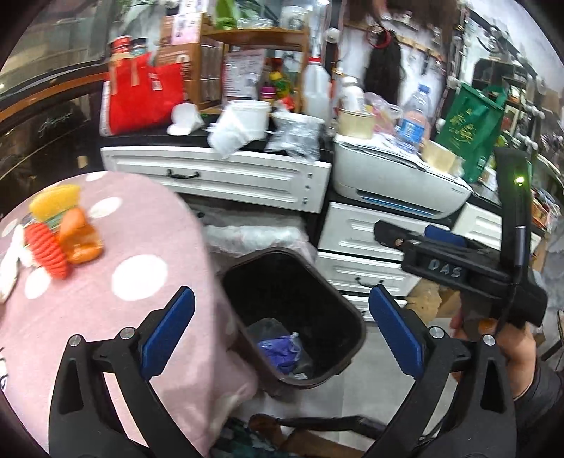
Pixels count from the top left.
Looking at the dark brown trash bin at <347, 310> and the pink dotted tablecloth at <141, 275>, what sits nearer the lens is the pink dotted tablecloth.
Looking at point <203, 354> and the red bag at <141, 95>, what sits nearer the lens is point <203, 354>.
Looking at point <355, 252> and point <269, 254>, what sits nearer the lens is point <269, 254>.
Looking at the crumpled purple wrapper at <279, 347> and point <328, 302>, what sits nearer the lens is point <328, 302>.
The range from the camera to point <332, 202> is 57.9 cm.
